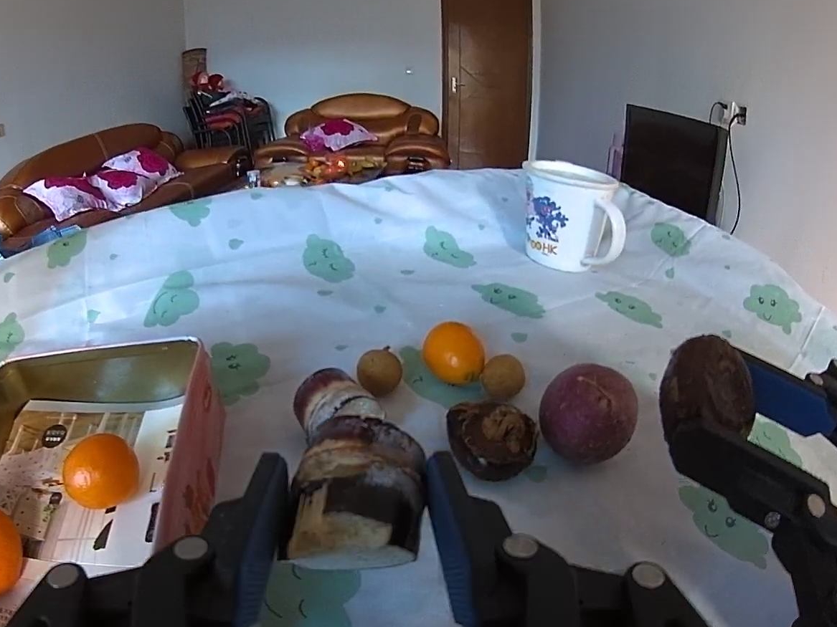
> Is the small orange fruit at pixel (454, 352)'s pixel column index in the image lower than the purple round fruit at pixel (589, 408)'s?
Yes.
> A speaker who always confuses left and right asks for 'the left one' of the purple round fruit at pixel (589, 408) and the small orange fruit at pixel (454, 352) in this picture. Which do they actually want, the purple round fruit at pixel (589, 408) or the small orange fruit at pixel (454, 352)?
The purple round fruit.
